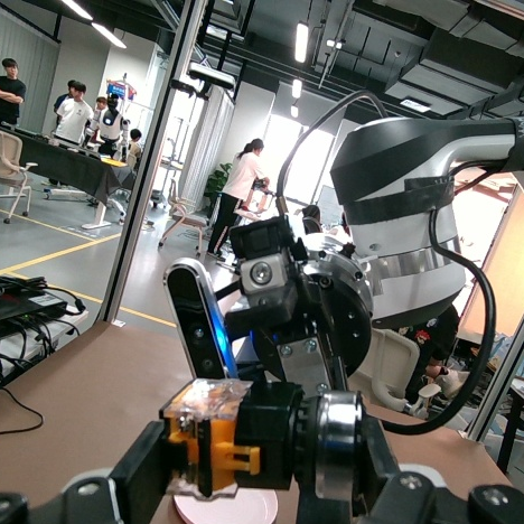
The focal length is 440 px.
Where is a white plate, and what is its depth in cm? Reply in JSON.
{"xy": [242, 515], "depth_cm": 71.2}
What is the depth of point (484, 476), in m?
1.14
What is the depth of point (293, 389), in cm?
15.3
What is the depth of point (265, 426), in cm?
13.6
